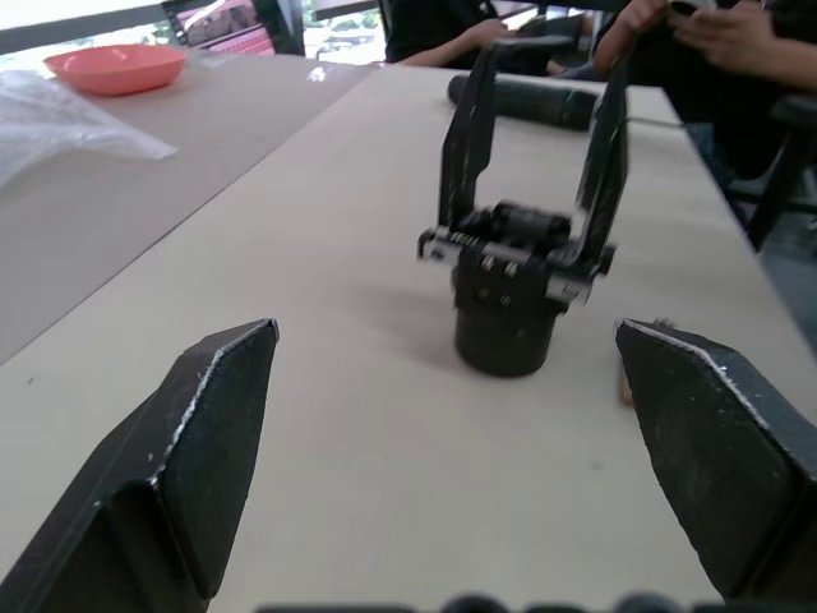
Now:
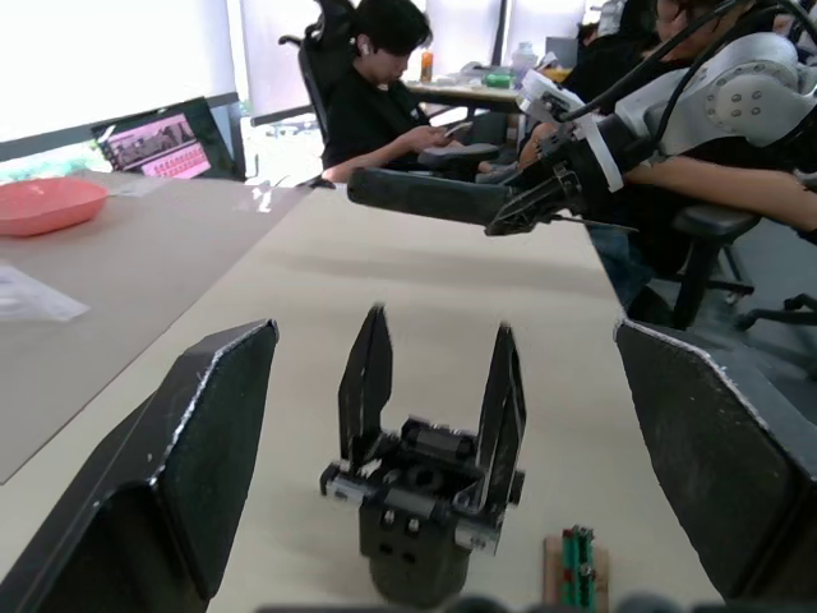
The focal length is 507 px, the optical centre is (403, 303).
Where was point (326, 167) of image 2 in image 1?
[389, 64]
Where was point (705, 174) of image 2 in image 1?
[812, 58]
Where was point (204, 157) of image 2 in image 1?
[269, 43]
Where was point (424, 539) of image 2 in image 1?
[518, 286]
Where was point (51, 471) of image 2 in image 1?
[162, 261]
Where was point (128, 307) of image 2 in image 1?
[213, 149]
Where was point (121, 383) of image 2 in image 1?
[215, 204]
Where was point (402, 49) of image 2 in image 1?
out of view
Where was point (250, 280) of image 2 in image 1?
[327, 133]
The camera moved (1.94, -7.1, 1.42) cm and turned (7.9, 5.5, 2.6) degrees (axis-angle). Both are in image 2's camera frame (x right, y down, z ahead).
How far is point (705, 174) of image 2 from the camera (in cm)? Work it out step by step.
Match in image 1: (812, 58)
Lens distortion: too large to triangulate
Depth by eye ≈ 88.6 cm
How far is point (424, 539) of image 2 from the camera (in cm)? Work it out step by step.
Match in image 1: (518, 286)
Lens distortion: small
Without the rotation = (518, 286) rotated by (-7.9, -5.5, -2.6) degrees = (469, 352)
Shift in y = 352 - 539 = -187 px
Pixels from centre = 352 - 303 = 49 px
Depth = (focal length * move down - pixels from centre * move ahead) / shift = (507 * (-7.1) - 49 * 1.42) / (-187) = (-3599.7 - 69.58) / (-187) = -3669.28 / (-187) = 19.6 cm
